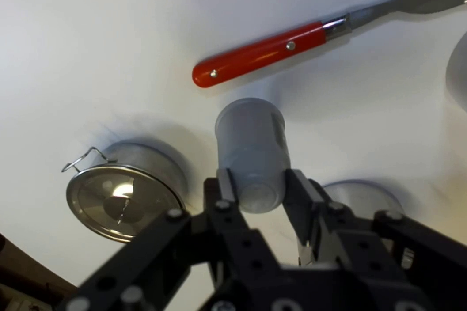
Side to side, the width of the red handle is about 0.6 inches.
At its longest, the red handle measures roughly 3.4 inches.
